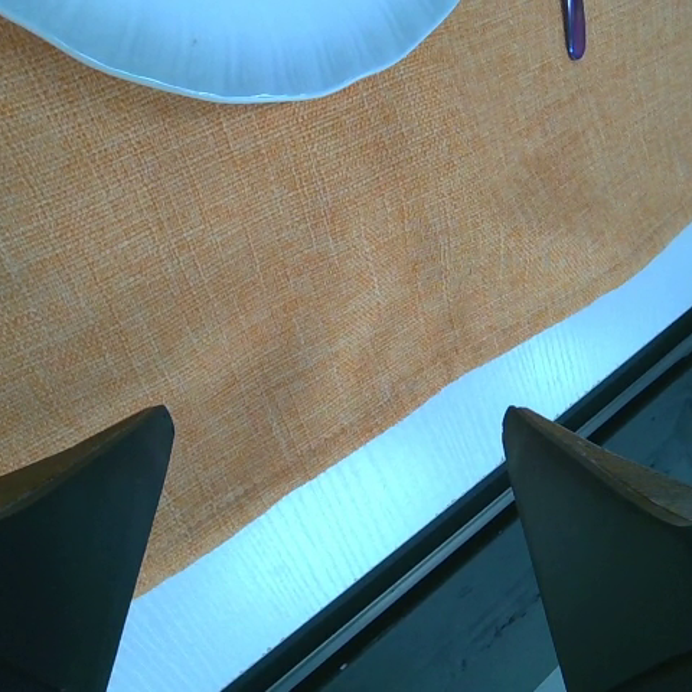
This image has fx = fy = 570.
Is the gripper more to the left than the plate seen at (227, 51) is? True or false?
False

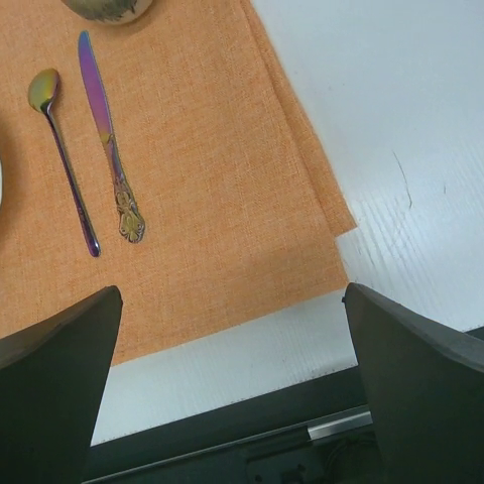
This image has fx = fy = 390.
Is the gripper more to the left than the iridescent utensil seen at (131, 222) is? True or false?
False

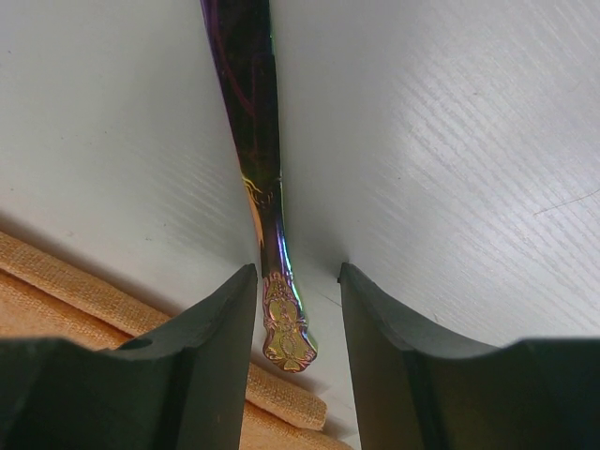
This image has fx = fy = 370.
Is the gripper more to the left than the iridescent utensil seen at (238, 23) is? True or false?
False

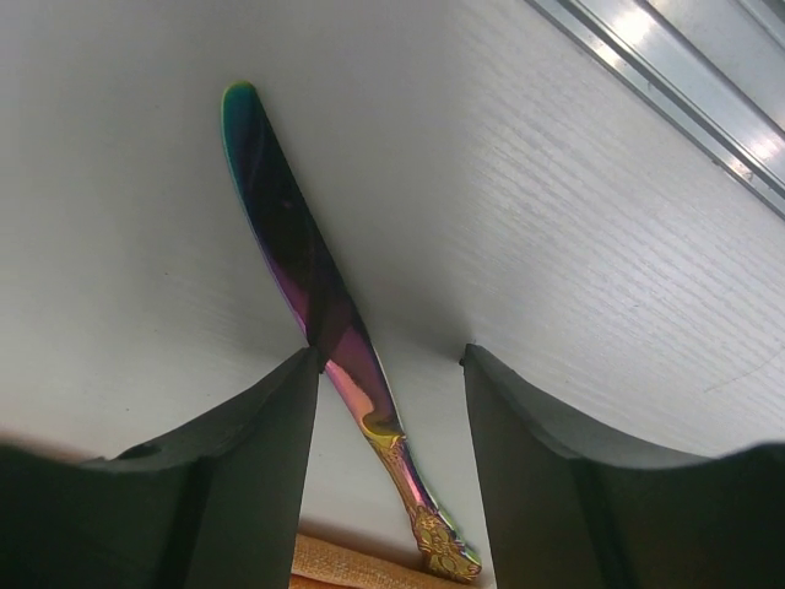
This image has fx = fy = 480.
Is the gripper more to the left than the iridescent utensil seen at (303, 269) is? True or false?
False

